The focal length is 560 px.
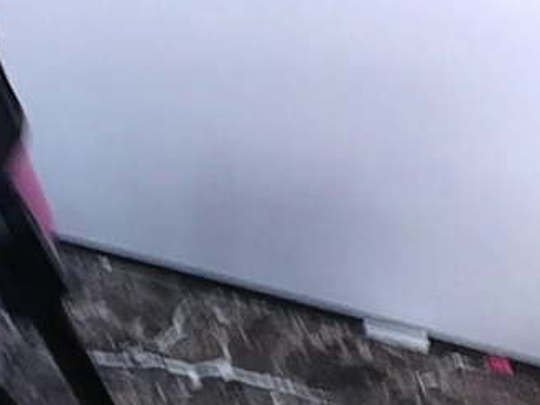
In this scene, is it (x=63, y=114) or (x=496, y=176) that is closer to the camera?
(x=496, y=176)

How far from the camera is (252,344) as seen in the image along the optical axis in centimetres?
49.0

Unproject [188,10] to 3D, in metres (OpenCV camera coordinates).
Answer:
(-0.060, -0.153, 0.429)

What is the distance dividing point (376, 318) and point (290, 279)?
9.2cm

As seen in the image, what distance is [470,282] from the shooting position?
448 mm

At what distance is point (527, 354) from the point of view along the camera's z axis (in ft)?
1.50

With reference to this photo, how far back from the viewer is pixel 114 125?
53.9 centimetres

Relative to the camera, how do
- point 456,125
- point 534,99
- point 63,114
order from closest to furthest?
point 534,99, point 456,125, point 63,114

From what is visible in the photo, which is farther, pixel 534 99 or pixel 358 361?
pixel 358 361

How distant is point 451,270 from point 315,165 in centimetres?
14.2

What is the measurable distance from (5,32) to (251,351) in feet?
1.35

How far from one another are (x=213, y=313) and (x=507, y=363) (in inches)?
10.88

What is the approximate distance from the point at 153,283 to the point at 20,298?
426 millimetres

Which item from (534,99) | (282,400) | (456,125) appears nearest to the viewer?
(534,99)

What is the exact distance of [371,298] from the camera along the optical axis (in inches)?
20.12

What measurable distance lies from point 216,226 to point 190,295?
0.243 feet

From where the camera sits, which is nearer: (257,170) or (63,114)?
(257,170)

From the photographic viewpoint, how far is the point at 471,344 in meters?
0.48

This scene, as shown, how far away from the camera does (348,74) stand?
0.40 metres

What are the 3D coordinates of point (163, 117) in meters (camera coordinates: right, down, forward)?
(-0.095, -0.078, 0.506)

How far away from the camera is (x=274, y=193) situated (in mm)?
497

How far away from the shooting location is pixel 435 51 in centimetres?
36.3

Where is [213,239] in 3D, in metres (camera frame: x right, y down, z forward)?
(-0.057, 0.037, 0.565)
